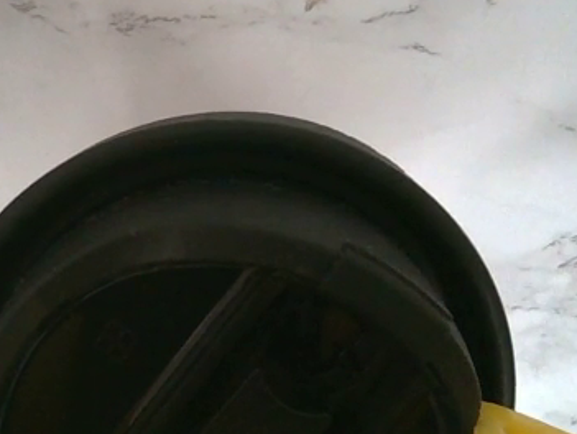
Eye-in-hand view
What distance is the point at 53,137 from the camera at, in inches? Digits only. 7.5
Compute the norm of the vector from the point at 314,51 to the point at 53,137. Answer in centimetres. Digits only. 8.3
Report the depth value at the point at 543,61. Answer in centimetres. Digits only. 20.3
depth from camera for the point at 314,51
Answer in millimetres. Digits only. 195
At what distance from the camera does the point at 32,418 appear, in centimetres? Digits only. 8.1
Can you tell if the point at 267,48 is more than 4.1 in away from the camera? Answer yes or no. yes
